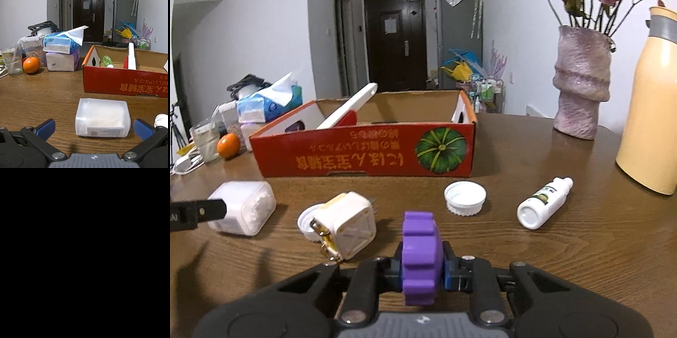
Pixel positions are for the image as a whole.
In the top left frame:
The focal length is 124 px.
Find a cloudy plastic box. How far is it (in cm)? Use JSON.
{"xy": [102, 118], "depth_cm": 17.6}
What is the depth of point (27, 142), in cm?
7.6
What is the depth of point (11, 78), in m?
0.361
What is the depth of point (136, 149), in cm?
6.5
